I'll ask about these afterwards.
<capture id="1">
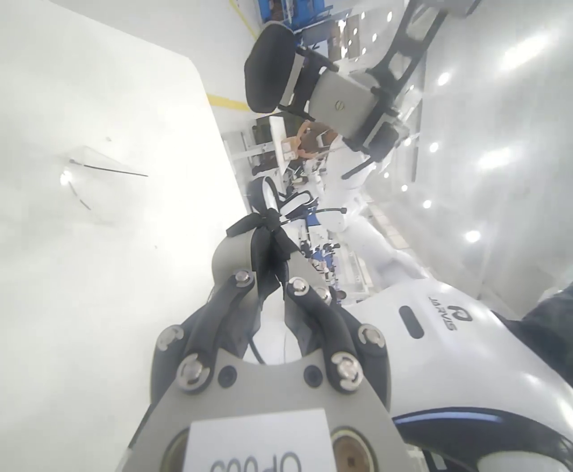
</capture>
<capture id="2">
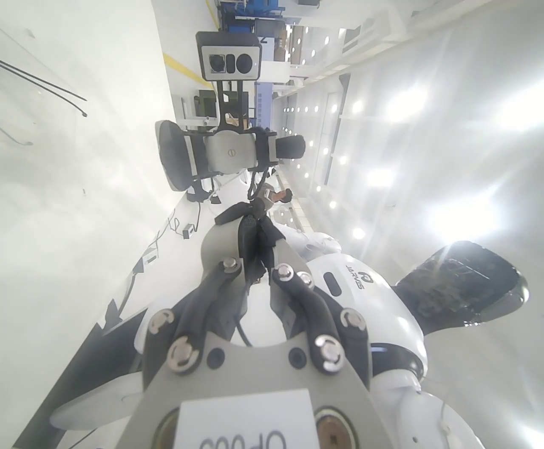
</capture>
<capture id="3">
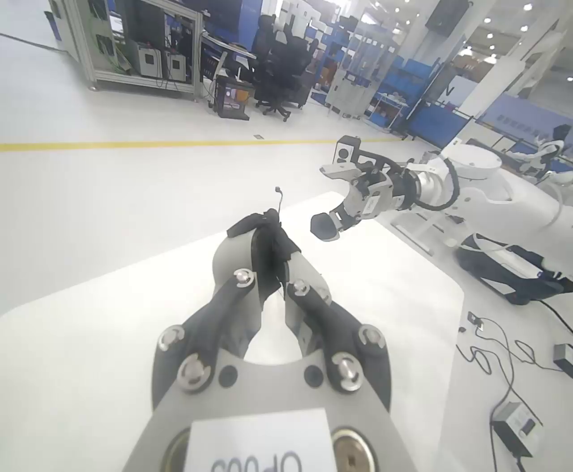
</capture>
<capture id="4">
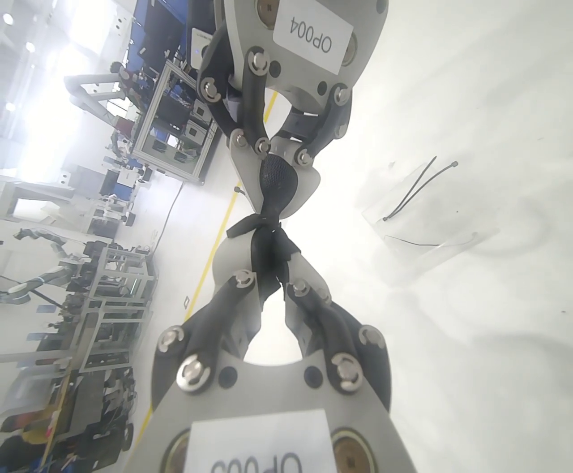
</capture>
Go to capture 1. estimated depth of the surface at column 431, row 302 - 0.4 meters
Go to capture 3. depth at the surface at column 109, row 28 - 2.0 meters
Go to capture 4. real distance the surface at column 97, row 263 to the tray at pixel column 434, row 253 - 4.4 meters
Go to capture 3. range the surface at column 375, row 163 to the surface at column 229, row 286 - 0.4 meters
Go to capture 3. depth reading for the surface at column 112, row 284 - 0.4 meters
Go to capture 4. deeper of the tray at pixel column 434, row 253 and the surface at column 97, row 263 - the surface at column 97, row 263
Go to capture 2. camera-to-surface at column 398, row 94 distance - 4.1 meters
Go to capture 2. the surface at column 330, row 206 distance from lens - 6.1 meters
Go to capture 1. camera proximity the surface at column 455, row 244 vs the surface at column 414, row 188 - the surface at column 455, row 244
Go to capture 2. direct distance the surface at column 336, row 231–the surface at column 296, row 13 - 5.4 meters
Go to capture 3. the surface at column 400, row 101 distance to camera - 5.0 meters
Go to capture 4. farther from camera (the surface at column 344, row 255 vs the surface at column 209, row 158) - the surface at column 209, row 158
